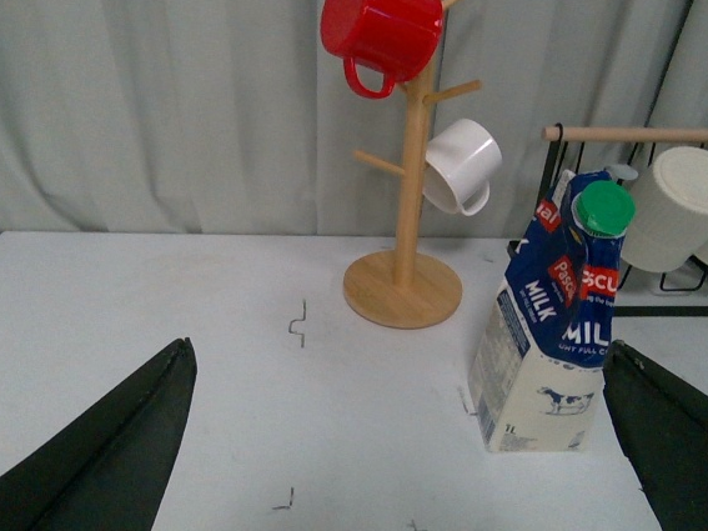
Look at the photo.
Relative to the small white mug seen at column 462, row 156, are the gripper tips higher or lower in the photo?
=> In the photo, the gripper tips appear lower than the small white mug seen at column 462, row 156.
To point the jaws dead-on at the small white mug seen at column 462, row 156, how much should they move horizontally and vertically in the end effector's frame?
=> The gripper should go 99 millimetres right and 93 millimetres down.
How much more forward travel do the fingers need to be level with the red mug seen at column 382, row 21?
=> It's 294 millimetres.
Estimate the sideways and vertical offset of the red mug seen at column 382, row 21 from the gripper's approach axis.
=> To line the gripper up with the red mug seen at column 382, row 21 in its own frame, it should move 18 millimetres right and 28 millimetres up.
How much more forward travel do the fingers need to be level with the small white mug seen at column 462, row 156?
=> It's 353 millimetres.
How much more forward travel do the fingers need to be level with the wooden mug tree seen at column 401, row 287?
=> It's 344 millimetres.
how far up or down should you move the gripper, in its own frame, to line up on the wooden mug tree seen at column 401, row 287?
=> The up/down offset of the wooden mug tree seen at column 401, row 287 from the tool axis, in the gripper's own frame, is 233 millimetres down.
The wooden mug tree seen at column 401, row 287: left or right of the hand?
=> I'm going with right.
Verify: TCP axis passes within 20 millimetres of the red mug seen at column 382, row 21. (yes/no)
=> no
